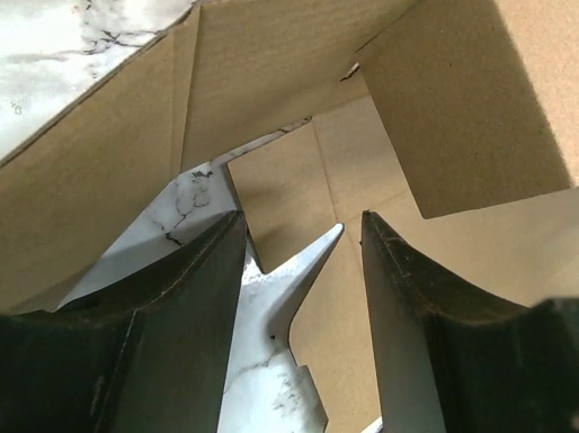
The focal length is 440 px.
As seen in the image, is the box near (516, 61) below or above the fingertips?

above

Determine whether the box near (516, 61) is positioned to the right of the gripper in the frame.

yes

